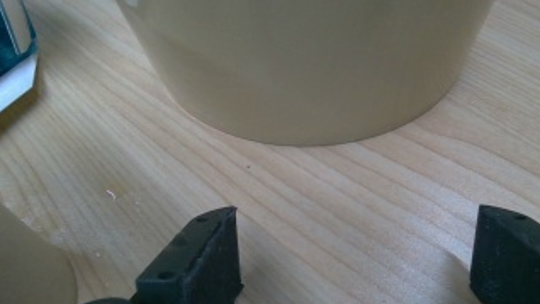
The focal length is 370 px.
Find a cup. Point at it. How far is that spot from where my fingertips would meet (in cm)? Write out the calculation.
Where the fingertips would meet: pixel (352, 225), depth ≈ 11.2 cm
Cup: pixel (298, 72), depth ≈ 10.2 cm
Ahead = object depth - fingertip depth = 10.2 - 11.2 = -1.0 cm
Right of the fingertips ≈ -1.6 cm
Down from the fingertips ≈ -4.3 cm
Straight-line distance = √(ahead² + right² + down²) = √((-1.0)² + (-1.6)² + (-4.3)²) = 4.7 cm
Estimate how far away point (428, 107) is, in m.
0.136
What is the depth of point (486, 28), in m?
0.163
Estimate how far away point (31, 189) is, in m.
0.121
